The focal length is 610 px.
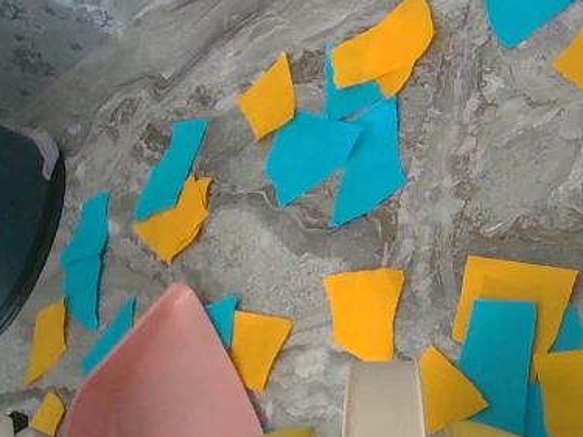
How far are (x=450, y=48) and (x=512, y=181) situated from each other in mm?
97

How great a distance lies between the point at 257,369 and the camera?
0.357 metres

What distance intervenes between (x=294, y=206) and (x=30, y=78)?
50.7 cm

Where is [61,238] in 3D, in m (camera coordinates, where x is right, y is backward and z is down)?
(-0.214, -0.603, 0.019)

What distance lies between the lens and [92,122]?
2.109 feet

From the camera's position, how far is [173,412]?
393 mm

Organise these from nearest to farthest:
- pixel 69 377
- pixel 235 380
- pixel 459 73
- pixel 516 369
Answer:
1. pixel 516 369
2. pixel 459 73
3. pixel 235 380
4. pixel 69 377

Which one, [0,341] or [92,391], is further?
[0,341]

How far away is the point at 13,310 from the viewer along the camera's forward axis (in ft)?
1.995

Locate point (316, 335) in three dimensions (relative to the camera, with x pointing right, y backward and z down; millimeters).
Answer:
(14, -335, 64)

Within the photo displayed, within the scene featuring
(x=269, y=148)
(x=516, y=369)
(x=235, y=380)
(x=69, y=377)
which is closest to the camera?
(x=516, y=369)

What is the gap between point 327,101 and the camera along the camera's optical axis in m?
0.394

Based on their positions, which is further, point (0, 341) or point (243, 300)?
point (0, 341)

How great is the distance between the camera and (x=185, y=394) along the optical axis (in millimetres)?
391

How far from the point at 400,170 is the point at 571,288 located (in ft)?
0.396

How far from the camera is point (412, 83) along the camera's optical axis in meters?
0.347

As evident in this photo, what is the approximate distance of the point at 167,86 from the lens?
0.557m

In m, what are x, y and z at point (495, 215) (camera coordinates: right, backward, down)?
(0.097, -0.280, -0.002)

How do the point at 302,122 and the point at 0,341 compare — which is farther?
the point at 0,341

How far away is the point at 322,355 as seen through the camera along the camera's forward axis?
32.7 cm

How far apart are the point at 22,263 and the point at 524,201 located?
1.593 feet

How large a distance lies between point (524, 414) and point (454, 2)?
0.233m

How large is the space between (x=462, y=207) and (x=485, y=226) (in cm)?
1.8
